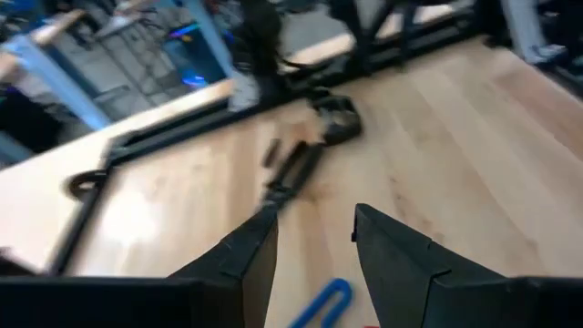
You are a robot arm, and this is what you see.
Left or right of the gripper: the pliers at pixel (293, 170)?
left
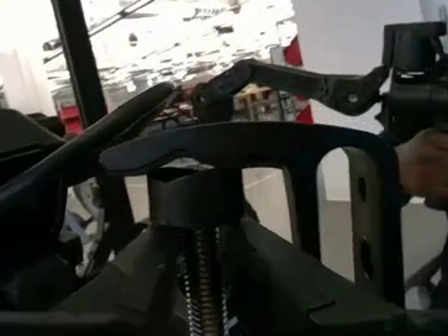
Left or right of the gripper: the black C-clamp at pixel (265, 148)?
right
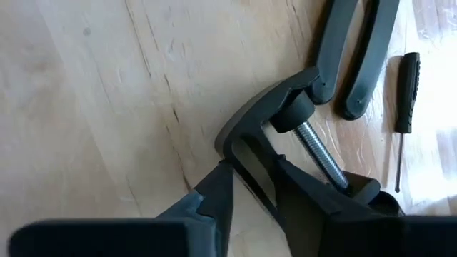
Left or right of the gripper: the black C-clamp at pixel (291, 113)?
right
